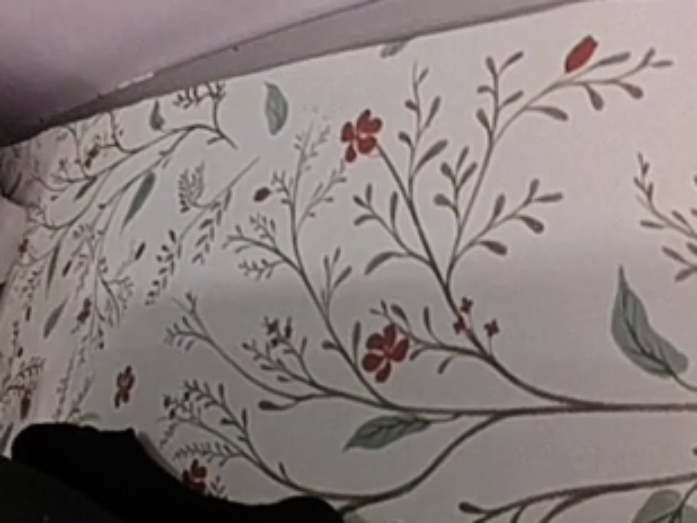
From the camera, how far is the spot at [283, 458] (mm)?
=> roughly 219 millimeters
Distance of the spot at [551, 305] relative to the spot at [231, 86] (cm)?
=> roughly 20 centimeters
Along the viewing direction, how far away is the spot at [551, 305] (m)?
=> roughly 0.17 meters
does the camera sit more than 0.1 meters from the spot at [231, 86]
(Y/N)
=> Y
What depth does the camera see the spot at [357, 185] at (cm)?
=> roughly 24 centimeters
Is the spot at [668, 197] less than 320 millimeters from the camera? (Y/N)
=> Y
